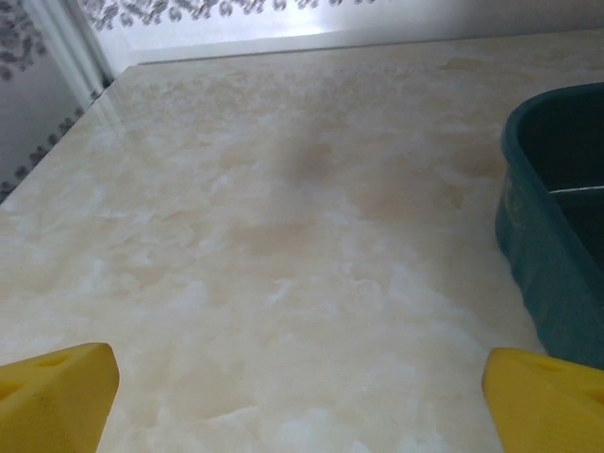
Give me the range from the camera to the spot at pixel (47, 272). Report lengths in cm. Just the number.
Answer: 23
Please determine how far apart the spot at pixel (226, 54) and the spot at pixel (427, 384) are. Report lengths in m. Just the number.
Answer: 0.41
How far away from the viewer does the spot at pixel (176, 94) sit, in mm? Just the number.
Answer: 369
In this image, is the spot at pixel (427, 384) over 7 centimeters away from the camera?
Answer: Yes
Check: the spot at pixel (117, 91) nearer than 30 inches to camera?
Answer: Yes
